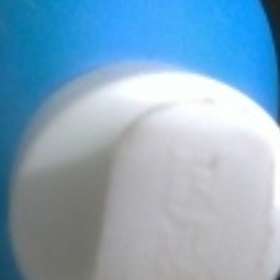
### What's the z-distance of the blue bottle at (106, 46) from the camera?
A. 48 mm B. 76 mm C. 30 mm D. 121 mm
B. 76 mm

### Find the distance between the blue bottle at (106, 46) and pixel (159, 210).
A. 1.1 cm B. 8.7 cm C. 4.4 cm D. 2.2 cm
D. 2.2 cm

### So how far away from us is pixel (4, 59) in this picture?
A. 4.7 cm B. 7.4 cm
B. 7.4 cm

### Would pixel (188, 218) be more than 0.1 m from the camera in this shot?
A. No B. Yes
A. No

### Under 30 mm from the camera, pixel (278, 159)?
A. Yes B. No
B. No

